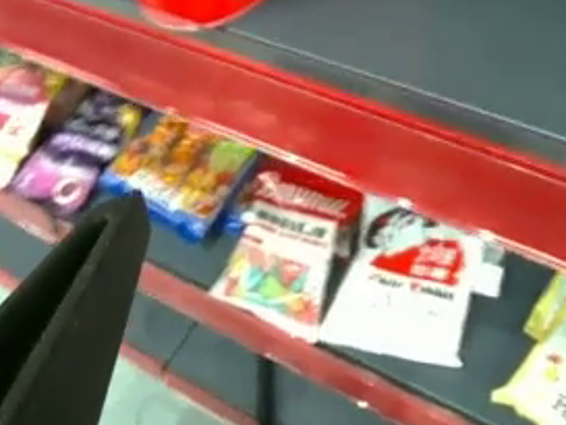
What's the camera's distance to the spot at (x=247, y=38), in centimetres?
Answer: About 30.4 cm.
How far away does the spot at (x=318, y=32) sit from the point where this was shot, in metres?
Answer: About 0.297 m.
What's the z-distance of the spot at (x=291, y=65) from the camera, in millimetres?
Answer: About 291 mm.
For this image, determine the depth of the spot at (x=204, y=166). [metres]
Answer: About 0.767 m.
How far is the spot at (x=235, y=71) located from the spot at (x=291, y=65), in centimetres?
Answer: About 2.7 cm.
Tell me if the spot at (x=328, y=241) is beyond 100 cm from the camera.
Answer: No.
